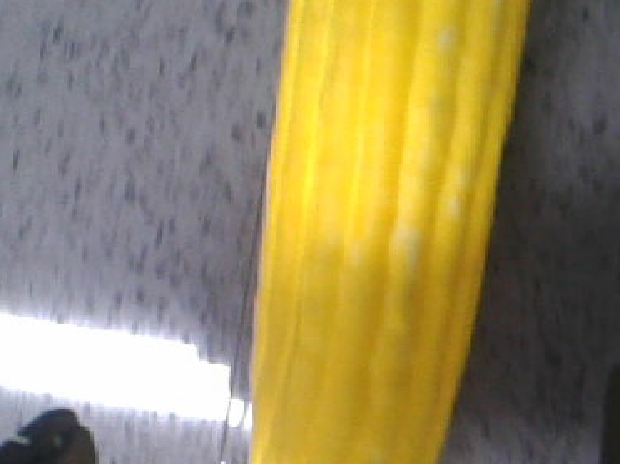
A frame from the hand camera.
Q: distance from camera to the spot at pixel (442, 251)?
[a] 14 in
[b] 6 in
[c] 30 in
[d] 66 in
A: [b] 6 in
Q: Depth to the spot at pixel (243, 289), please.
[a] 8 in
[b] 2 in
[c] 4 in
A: [a] 8 in
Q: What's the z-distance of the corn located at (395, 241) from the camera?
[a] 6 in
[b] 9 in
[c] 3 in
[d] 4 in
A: [a] 6 in
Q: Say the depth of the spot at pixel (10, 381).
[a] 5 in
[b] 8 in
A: [b] 8 in
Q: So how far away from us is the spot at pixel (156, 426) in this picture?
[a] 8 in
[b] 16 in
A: [a] 8 in
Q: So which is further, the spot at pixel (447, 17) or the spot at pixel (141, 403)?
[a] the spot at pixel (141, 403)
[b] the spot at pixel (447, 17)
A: [a] the spot at pixel (141, 403)
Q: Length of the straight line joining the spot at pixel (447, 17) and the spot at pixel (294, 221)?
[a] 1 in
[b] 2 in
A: [b] 2 in
